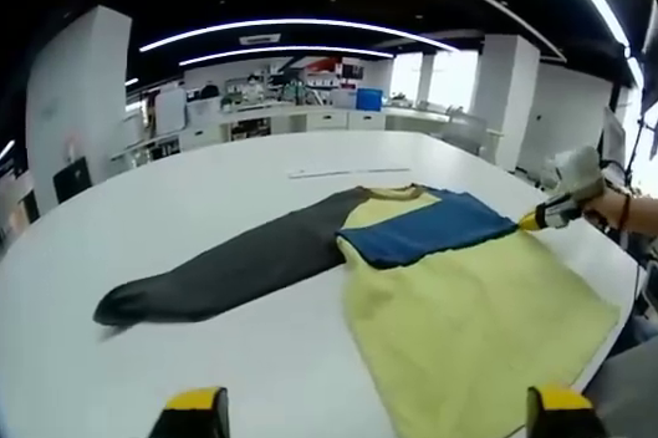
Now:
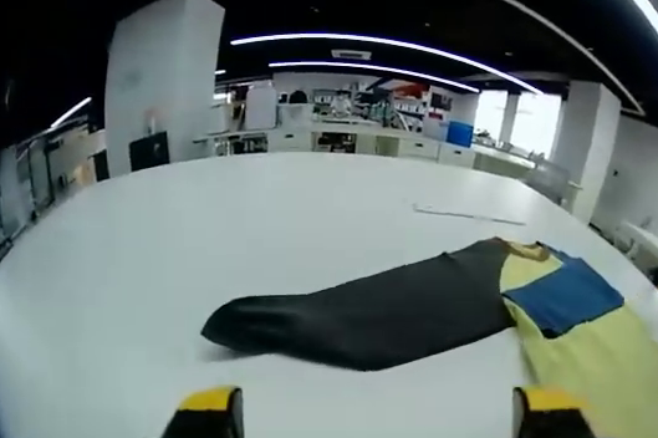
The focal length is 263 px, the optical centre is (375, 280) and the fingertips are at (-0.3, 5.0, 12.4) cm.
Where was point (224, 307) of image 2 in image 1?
[109, 295]
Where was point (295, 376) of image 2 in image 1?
[153, 336]
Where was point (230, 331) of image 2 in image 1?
[112, 313]
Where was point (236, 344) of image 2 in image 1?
[117, 321]
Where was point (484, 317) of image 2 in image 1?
[313, 258]
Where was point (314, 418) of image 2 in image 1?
[162, 364]
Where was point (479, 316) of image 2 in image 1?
[308, 258]
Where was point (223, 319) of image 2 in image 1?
[106, 305]
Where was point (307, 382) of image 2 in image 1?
[160, 338]
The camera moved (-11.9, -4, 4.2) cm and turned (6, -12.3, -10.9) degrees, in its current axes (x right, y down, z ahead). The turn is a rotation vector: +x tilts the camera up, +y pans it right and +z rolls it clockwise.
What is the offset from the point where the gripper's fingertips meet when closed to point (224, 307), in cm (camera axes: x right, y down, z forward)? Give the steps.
Same point in image 1: (109, 295)
Lens distortion: too large to triangulate
Depth by eye ~ 19.9 cm
Right of the camera ~ -13.0 cm
Down from the camera ~ 2.4 cm
Offset = (right, down, depth) - fingertips = (-13.0, 2.4, 19.9) - (-0.3, 5.0, 12.4) = (-12.7, -2.6, 7.5) cm
Between the fingers? no
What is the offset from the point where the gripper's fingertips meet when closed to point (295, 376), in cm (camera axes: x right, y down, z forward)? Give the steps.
Same point in image 1: (153, 336)
Lens distortion: too large to triangulate
Depth by eye ~ 18.9 cm
Right of the camera ~ -6.3 cm
Down from the camera ~ 7.5 cm
Offset = (right, down, depth) - fingertips = (-6.3, 7.5, 18.9) - (-0.3, 5.0, 12.4) = (-6.0, 2.5, 6.5) cm
Between the fingers? no
